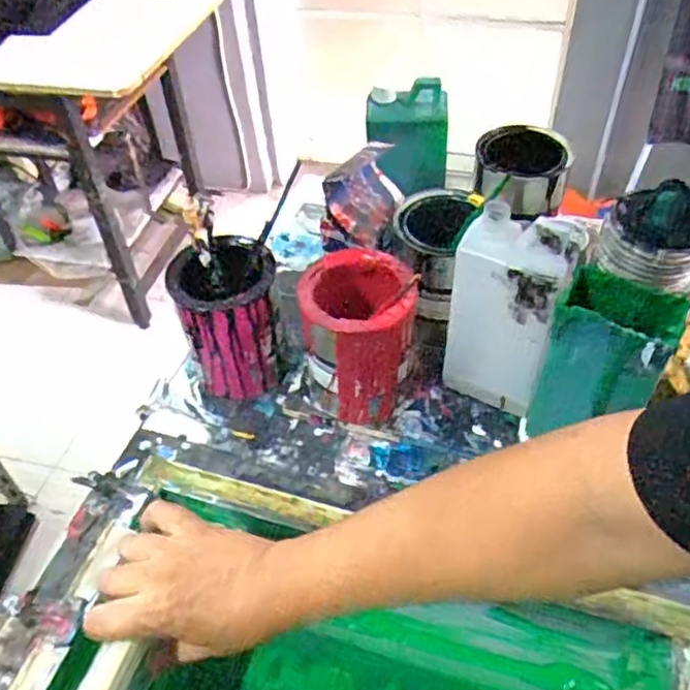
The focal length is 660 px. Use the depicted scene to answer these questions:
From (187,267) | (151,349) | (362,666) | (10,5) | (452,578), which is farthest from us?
(151,349)

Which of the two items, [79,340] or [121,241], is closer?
[121,241]

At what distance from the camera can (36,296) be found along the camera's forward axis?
198.9 centimetres

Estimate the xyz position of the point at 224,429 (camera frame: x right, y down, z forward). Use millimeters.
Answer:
(-127, 89, 710)

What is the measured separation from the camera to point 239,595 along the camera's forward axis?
454 millimetres

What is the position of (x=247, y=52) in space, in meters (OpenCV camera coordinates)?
(-0.301, -0.907, 2.044)

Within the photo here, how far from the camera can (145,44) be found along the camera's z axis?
1.86 meters

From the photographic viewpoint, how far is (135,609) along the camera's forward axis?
45.4 centimetres

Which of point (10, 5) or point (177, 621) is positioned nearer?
point (177, 621)

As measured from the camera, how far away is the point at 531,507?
14.30 inches

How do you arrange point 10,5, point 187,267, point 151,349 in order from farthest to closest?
point 151,349, point 10,5, point 187,267

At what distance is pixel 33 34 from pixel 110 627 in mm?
1619

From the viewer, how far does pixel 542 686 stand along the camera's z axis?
537mm

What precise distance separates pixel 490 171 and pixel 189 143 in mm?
1600

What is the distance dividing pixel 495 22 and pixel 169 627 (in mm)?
2088

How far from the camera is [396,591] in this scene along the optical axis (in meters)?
0.42

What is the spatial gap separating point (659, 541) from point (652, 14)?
6.140 feet

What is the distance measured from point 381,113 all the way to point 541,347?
1.033ft

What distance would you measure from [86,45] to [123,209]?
428 mm

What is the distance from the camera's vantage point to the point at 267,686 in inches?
21.35

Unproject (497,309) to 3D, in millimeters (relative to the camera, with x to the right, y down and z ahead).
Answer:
(136, -32, 588)

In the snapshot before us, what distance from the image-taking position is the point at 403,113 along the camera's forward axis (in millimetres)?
722

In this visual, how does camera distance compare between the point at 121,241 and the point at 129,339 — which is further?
the point at 129,339
